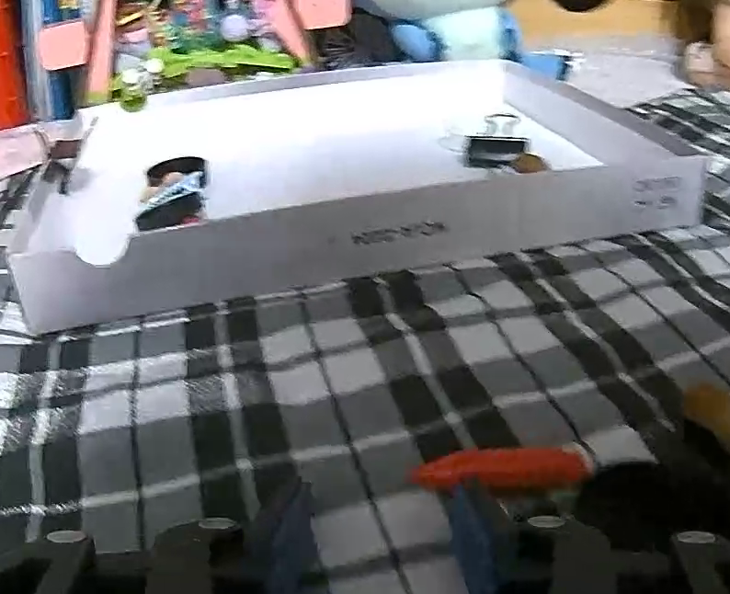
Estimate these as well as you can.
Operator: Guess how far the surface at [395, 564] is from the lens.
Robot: Around 15 cm.
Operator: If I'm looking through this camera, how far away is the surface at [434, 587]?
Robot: I'd say 15 cm.
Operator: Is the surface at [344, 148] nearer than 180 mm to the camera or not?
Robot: no
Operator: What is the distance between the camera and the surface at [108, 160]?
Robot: Estimated at 38 cm.
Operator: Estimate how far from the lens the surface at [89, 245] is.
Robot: The surface at [89, 245] sits about 29 cm away.
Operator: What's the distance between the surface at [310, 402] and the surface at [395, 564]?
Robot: I'd say 6 cm.
